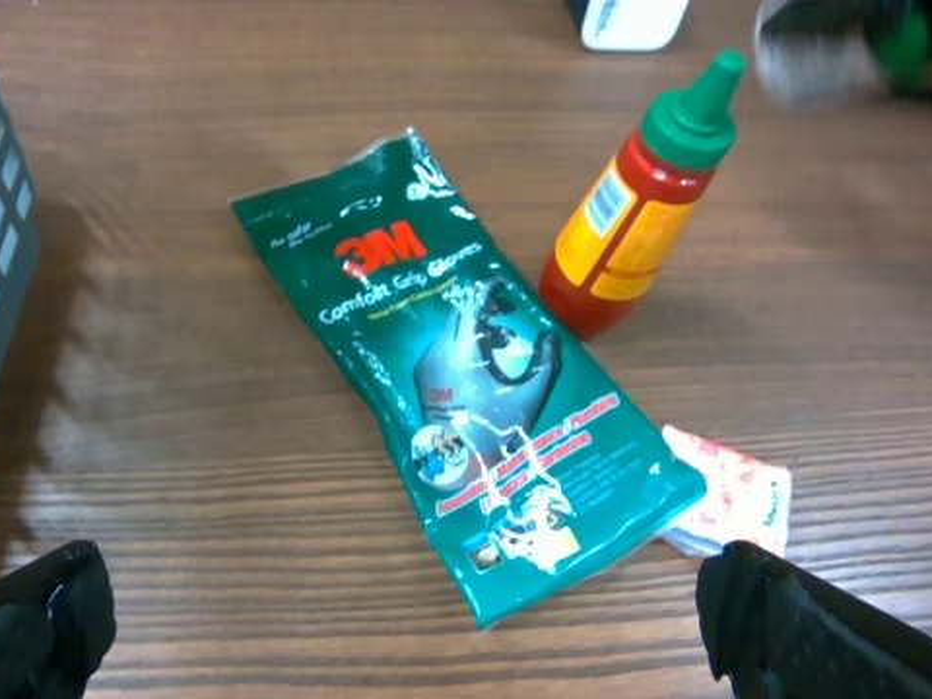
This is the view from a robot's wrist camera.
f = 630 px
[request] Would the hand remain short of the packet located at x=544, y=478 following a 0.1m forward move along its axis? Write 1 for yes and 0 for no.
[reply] 1
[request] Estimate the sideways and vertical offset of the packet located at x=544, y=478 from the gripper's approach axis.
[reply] To center the packet located at x=544, y=478 on the tool axis, the gripper moves 6.5cm to the right and 12.6cm down.
